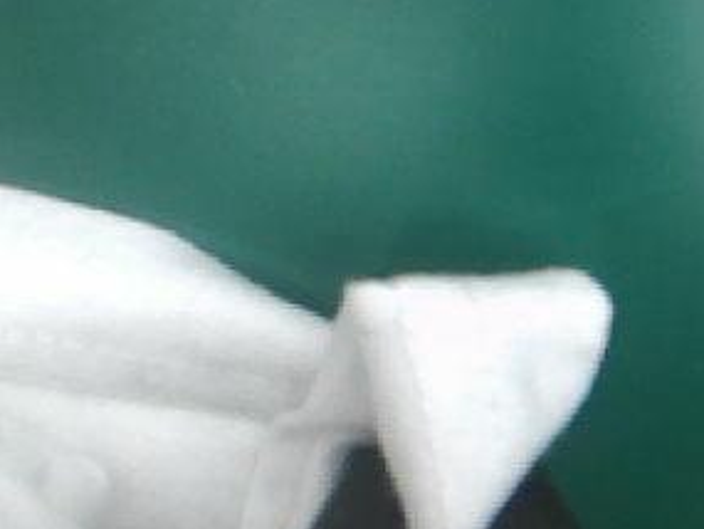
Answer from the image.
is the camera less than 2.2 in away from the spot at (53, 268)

no

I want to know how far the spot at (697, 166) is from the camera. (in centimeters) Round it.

11 cm or so.

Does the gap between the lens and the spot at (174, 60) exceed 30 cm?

no

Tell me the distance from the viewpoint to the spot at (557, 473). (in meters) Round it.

0.12 m, roughly.

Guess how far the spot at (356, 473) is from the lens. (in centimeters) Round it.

Maybe 11 cm.

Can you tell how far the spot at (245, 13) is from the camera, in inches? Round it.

About 4 in.

